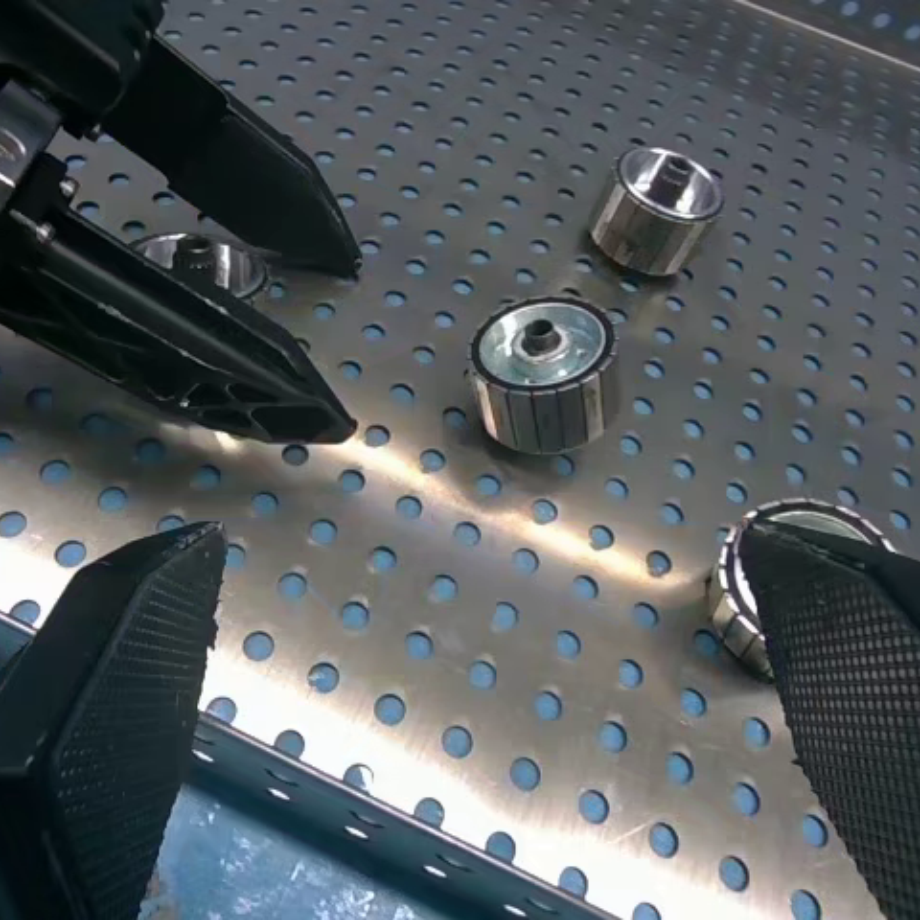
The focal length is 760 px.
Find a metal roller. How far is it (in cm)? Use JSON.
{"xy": [543, 355], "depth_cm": 18.6}
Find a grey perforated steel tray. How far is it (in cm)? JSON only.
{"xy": [466, 621], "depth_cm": 17.5}
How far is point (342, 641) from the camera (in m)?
0.167
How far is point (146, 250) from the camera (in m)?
0.192
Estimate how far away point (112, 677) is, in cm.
6.8
